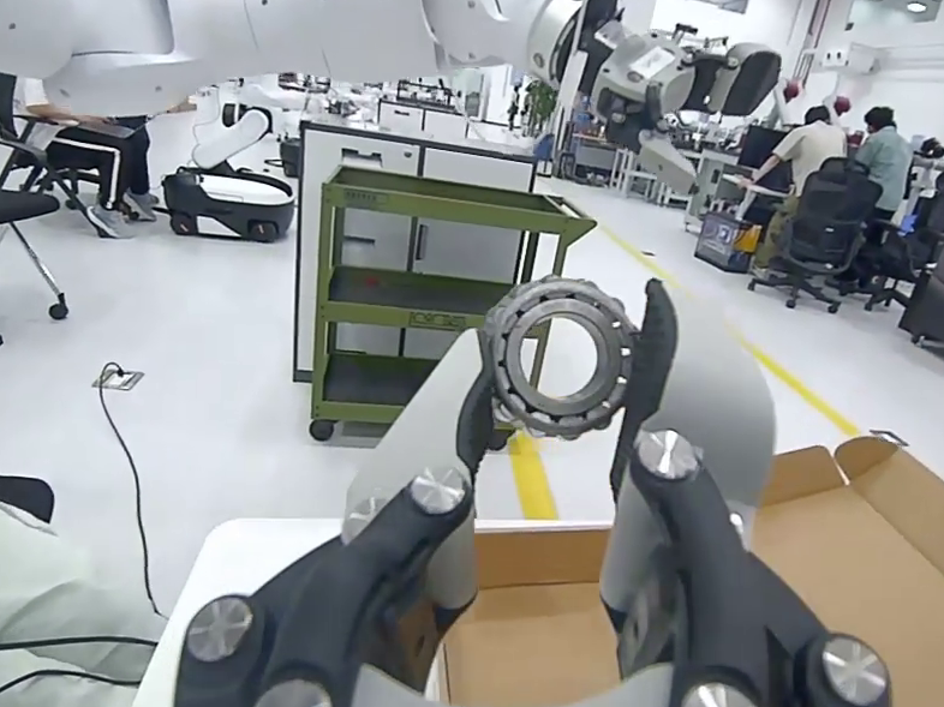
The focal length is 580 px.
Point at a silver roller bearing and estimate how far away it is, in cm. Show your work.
Position in the image: (532, 304)
Edge pixels: (548, 435), (565, 279)
Size in pixels = √((565 - 548)² + (435 - 279)²) = 157 px
Real size ≈ 3.4 cm
Depth = focal length · real size / size in pixels = 580 · 3.4 / 157 = 12.6 cm
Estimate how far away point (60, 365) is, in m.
1.78
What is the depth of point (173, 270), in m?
2.63
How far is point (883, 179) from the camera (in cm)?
336.6
